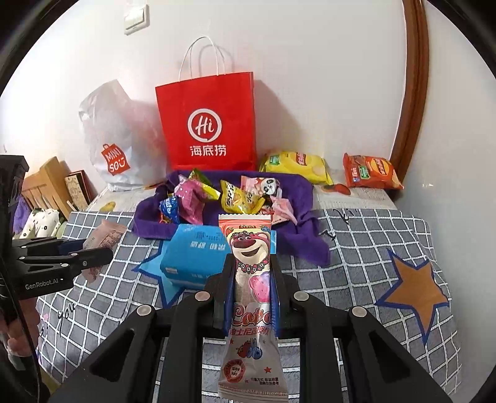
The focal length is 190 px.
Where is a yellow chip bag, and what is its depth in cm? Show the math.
Position in the image: (310, 167)
Opposite edges: (266, 158), (327, 172)
Size in pixels = √((327 - 266)² + (172 - 158)²) = 63 px
Real size ≈ 16.4 cm
Depth = focal length · real size / size in pixels = 190 · 16.4 / 63 = 49.5 cm
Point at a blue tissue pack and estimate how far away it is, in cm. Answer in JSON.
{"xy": [197, 251], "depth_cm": 24.6}
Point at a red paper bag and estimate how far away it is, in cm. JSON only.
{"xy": [207, 115], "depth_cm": 38.4}
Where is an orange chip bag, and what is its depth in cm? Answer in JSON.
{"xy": [364, 171], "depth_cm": 45.9}
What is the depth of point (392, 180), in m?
0.447
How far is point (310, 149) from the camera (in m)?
0.531
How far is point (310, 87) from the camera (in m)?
0.410
